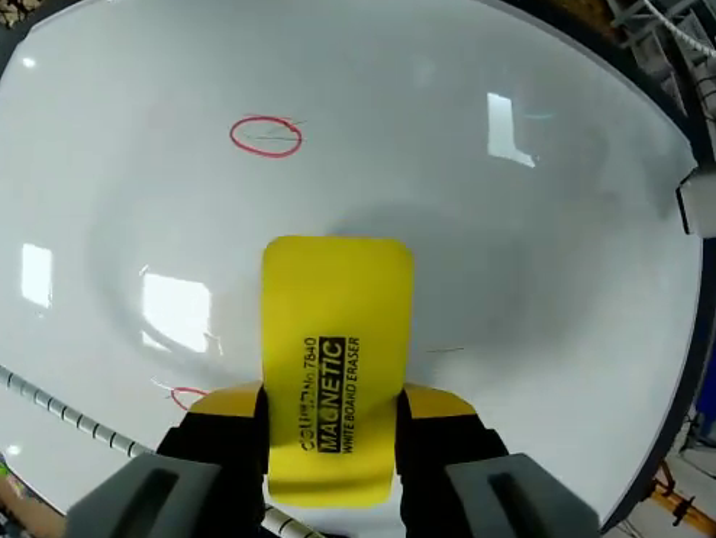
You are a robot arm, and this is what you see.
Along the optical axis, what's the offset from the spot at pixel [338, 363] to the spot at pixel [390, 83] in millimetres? about 60 mm
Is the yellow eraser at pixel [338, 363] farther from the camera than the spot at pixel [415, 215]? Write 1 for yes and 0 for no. 0
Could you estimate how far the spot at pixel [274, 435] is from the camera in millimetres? about 86 mm
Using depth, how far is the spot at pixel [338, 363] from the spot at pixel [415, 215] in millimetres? about 93 mm
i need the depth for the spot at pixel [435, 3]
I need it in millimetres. about 148 mm
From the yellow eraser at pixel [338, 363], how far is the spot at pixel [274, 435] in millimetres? about 33 mm
